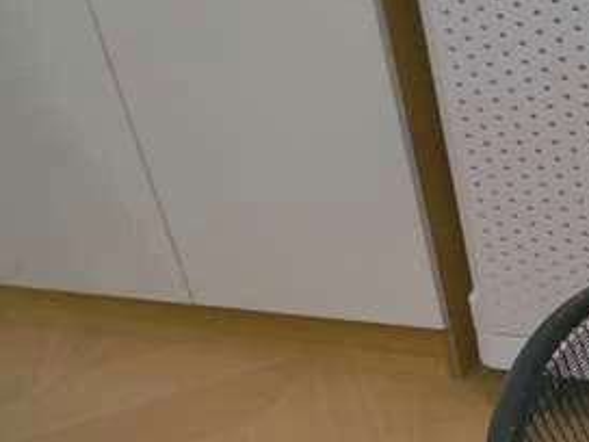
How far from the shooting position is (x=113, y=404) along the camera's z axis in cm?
115.8

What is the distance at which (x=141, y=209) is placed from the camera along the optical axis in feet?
3.819

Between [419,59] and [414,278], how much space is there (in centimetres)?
24.0

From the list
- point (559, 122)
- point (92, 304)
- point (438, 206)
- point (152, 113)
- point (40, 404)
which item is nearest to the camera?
point (559, 122)

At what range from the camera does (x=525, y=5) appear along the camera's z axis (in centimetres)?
69.7

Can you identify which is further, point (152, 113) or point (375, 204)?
point (152, 113)

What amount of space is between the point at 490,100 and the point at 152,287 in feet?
2.076

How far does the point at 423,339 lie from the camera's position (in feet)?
3.376

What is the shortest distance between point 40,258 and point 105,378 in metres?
0.236

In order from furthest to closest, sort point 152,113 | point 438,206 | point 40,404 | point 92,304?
point 92,304 > point 40,404 > point 152,113 > point 438,206

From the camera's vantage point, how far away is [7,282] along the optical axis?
1.454 meters

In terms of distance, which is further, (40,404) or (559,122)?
(40,404)

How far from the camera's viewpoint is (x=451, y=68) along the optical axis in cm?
76.4

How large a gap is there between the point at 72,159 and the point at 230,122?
29.9 cm

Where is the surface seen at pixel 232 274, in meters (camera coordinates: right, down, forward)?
(-0.076, 0.069, 1.113)

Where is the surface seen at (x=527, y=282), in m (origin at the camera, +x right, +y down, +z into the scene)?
(0.225, 0.060, 0.807)

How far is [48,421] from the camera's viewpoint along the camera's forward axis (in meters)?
1.162

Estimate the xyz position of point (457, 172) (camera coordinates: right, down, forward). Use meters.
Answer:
(0.155, -0.046, 0.806)

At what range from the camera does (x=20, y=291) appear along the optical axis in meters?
1.541

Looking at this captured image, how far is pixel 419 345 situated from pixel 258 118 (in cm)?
33.3

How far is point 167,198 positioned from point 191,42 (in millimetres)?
221

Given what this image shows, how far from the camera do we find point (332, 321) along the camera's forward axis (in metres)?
1.140

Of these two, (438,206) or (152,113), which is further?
(152,113)
